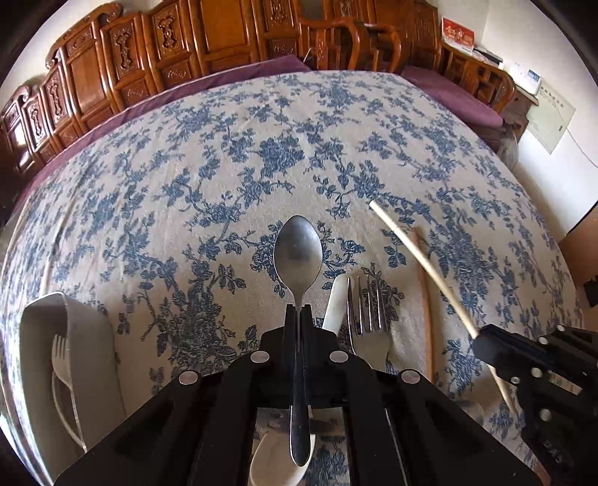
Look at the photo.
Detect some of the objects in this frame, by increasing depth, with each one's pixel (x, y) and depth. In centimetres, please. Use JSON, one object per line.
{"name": "metal fork", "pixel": [370, 341], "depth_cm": 13.9}
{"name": "white plastic knife", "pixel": [335, 313], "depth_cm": 14.2}
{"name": "purple seat cushion", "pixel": [469, 109], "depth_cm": 53.4}
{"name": "purple seat cushion", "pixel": [287, 64], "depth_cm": 67.6}

